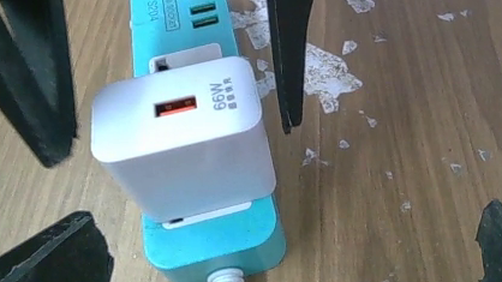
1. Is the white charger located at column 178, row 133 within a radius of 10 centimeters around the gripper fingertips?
yes
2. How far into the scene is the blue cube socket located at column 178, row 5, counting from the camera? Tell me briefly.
23.6 centimeters, roughly.
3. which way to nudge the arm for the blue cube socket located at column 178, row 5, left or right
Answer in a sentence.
The answer is left.
